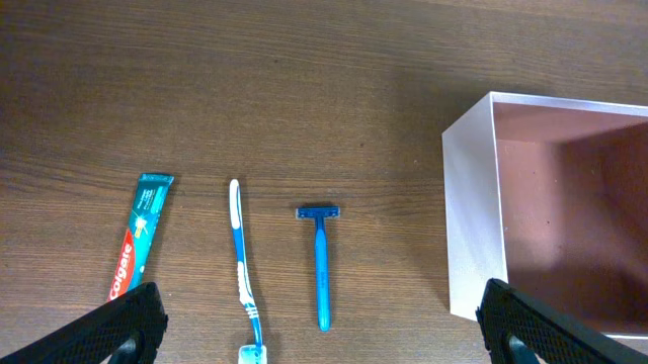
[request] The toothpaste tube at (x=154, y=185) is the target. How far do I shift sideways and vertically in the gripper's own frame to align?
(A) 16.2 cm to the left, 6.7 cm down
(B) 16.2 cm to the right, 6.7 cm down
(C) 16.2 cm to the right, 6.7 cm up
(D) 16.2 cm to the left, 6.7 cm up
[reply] A
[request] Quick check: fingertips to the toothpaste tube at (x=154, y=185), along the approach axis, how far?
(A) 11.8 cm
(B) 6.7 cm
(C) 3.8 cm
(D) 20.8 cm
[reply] D
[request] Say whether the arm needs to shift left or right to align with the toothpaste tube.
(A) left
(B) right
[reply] A
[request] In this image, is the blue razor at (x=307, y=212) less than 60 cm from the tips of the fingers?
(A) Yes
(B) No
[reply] A
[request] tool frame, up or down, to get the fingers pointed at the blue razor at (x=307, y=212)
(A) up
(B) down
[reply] B
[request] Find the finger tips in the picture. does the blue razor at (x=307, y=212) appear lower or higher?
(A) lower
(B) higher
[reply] B
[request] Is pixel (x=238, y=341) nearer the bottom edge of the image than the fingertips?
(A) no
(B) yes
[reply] B
